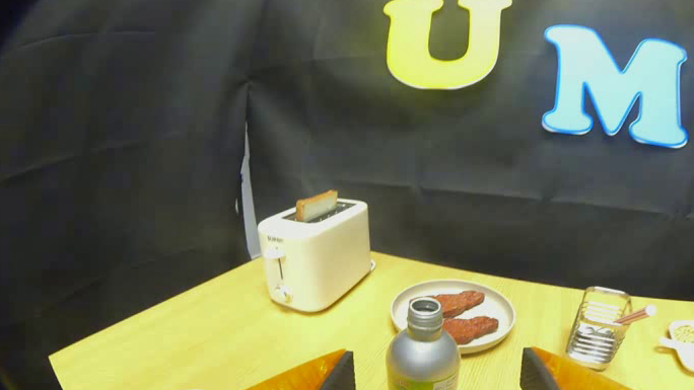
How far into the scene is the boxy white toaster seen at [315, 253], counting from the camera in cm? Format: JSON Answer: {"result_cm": 54.5}
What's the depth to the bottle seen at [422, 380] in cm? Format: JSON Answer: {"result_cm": 20.3}
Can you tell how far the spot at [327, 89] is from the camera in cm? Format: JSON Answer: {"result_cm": 94.7}
